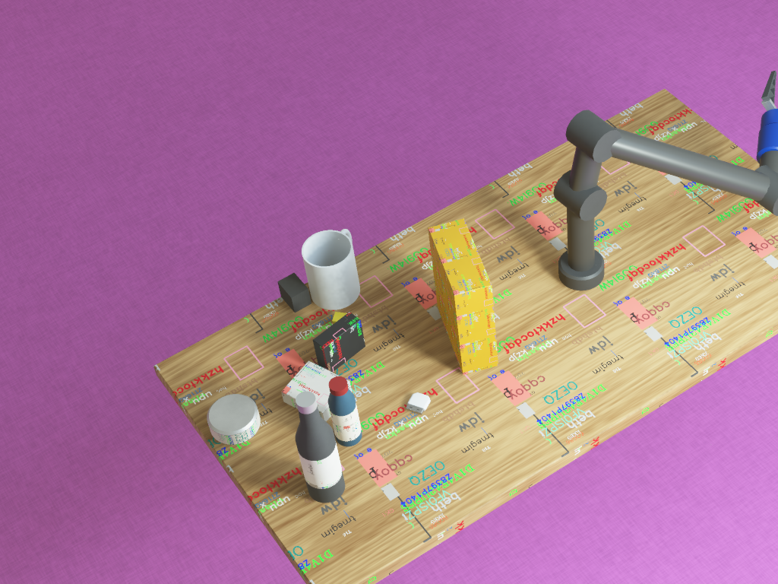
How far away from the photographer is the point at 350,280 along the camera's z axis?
2.638 m

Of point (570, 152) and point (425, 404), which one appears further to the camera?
point (570, 152)

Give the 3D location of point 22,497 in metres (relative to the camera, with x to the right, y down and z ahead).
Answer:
(-0.841, 0.472, 3.478)

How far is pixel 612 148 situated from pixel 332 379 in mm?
582

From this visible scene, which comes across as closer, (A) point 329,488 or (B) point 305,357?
(A) point 329,488

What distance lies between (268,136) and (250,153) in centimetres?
8.1

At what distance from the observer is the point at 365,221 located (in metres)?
3.951

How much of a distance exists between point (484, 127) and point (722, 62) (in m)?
0.698

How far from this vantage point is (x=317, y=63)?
173.13 inches

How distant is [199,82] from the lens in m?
4.397

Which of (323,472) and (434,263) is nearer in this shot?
(323,472)

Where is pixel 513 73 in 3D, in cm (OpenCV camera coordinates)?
(35.1, -61.7, 427.8)

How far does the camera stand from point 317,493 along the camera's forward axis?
2.386m

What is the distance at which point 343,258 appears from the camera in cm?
269.1

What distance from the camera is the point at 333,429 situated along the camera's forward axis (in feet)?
8.072

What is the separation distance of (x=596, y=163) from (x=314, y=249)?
0.531 meters

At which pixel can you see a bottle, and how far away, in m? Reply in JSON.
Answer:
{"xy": [343, 412], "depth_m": 2.403}

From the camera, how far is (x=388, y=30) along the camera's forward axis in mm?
4463
